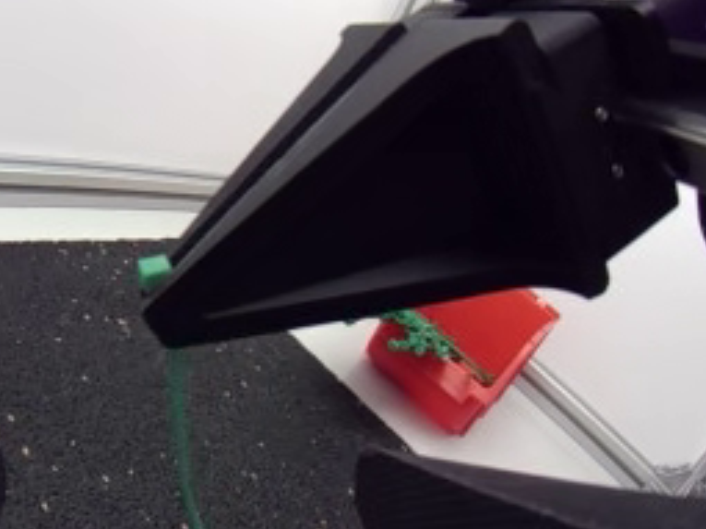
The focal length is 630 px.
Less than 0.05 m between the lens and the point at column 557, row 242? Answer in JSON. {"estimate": false}
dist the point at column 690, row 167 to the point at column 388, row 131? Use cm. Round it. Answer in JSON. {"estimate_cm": 5}
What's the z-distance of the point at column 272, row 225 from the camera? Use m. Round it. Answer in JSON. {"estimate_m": 0.10}
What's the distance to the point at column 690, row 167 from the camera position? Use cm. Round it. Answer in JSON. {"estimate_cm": 8}
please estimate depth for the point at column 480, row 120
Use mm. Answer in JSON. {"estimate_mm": 106}
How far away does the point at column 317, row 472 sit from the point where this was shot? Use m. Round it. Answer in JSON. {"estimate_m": 0.42}
